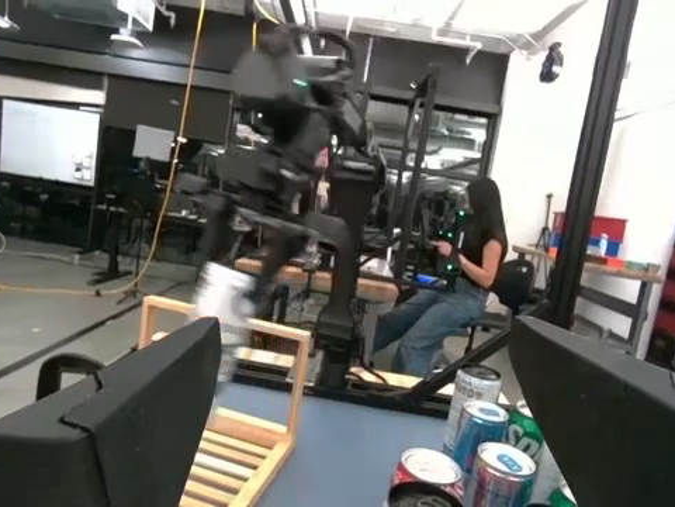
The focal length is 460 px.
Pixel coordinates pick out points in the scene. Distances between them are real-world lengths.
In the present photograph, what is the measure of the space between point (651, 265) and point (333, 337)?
328.7 cm

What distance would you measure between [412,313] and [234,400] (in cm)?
162.3

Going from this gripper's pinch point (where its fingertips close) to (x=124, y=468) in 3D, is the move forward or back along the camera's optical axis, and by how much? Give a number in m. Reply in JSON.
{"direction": "back", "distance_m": 0.045}

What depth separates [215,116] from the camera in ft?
10.85

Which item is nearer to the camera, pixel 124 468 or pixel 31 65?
pixel 124 468

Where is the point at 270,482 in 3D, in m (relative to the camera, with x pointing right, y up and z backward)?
(-0.082, -0.278, -0.547)

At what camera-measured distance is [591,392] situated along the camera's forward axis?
8.0cm

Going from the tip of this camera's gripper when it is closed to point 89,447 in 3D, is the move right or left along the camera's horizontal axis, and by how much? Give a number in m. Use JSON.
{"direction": "left", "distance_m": 0.038}

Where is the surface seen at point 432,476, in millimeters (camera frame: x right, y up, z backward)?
(85, -199, -407)

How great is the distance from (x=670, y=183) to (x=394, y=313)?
2533 mm

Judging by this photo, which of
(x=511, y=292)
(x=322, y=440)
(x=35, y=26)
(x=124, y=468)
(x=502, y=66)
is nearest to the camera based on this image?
(x=124, y=468)

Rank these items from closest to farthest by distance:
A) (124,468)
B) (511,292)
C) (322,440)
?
(124,468), (322,440), (511,292)

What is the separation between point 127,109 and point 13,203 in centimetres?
132.6

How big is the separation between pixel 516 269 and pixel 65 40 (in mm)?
3288

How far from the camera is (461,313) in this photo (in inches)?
84.80

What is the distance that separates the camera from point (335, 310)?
0.78 metres

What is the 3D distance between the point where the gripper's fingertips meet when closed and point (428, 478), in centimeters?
35.3

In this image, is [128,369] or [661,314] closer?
[128,369]

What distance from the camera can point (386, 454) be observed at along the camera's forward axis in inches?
25.73

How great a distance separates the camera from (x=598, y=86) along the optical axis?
0.68 meters

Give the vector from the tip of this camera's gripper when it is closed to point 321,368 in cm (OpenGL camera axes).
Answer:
(-3.7, -18.6, -70.9)

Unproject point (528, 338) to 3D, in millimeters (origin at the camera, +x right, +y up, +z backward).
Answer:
(41, -19, -100)

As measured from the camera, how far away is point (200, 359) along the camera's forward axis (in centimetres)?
9.2

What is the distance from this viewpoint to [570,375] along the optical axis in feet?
0.28

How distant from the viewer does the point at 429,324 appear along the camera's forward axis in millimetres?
2169

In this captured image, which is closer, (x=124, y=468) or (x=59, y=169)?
(x=124, y=468)
